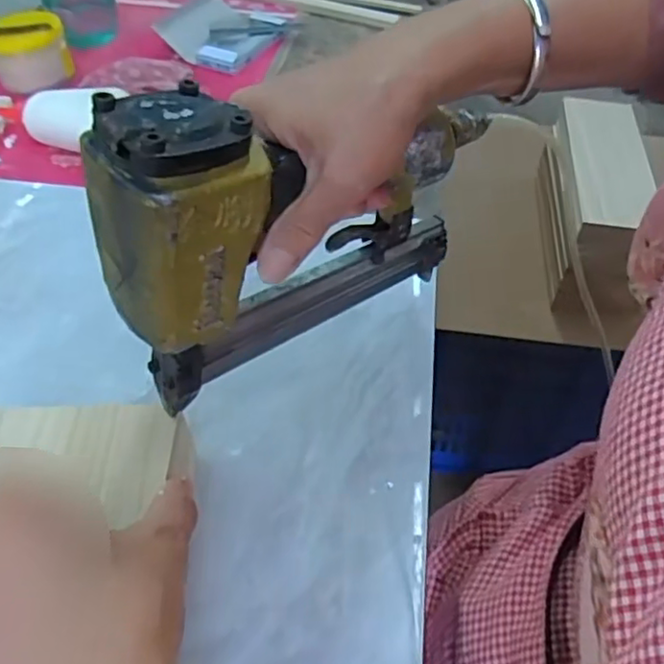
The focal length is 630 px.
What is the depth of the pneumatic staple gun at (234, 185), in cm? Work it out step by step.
Opposite edges: (82, 134), (483, 134)
True size ≈ 20.8 cm
Size in pixels = 483 - 82 = 401 px
Distance = focal length × true size / size in pixels = 630 × 20.8 / 401 = 32.7 cm
